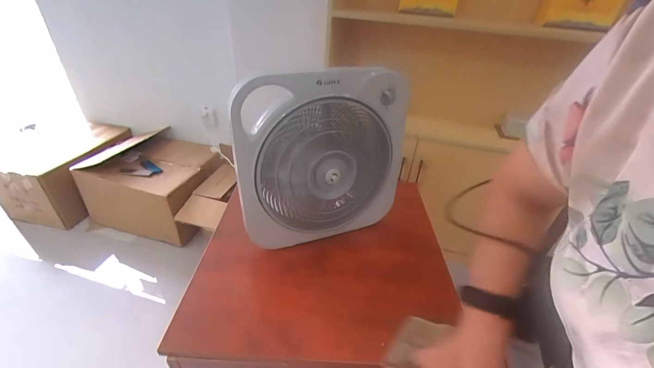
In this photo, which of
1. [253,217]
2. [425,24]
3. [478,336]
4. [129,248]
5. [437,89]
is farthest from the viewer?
[129,248]

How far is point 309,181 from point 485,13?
1061 millimetres

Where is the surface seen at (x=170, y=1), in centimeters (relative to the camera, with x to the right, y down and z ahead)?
(-46.8, -54.5, 88.5)

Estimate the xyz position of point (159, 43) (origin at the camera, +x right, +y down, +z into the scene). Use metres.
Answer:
(-0.649, -0.545, 1.148)

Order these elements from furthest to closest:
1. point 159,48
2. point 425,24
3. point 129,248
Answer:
point 129,248 → point 159,48 → point 425,24

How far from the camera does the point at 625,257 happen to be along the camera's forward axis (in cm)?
19.0

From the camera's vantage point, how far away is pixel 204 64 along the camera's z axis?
121.5 centimetres

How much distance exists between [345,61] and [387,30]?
0.201 meters

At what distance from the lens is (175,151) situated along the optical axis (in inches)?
61.16

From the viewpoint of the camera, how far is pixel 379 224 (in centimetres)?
70.5

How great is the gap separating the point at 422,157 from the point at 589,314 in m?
1.109

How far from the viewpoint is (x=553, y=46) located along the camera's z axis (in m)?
1.267

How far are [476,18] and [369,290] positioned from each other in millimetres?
1106

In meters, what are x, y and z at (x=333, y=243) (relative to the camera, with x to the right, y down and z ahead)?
(0.015, 0.129, 0.642)

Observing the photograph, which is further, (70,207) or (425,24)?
(70,207)

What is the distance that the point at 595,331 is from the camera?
0.198 m

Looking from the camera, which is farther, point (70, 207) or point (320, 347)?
point (70, 207)

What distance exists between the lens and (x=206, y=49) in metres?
1.104

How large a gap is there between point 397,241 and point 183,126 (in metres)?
1.505

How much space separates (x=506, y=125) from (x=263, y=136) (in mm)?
1099

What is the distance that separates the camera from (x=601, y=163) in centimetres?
21.8

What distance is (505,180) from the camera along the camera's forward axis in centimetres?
36.6

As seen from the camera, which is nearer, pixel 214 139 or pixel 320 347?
pixel 320 347
